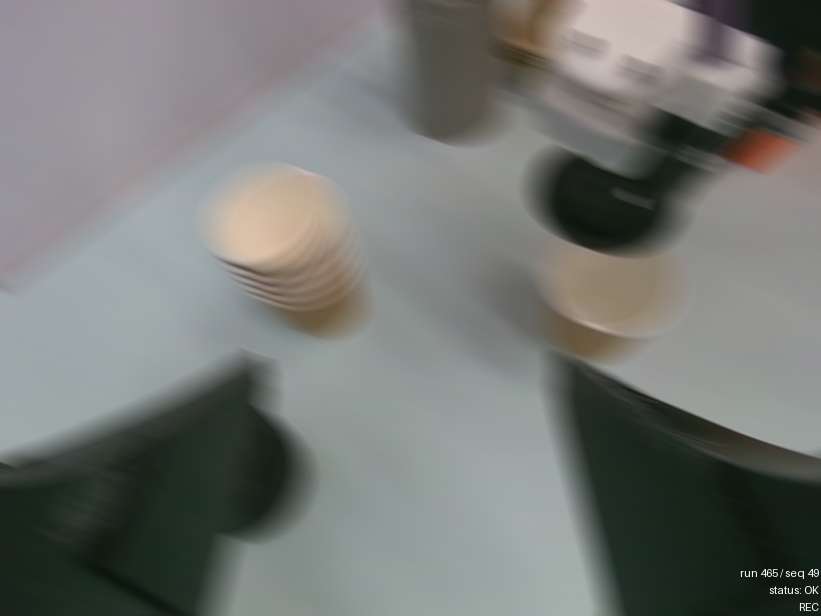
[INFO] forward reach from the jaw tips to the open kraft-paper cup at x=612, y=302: 19.7 centimetres
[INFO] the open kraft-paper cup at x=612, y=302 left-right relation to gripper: right
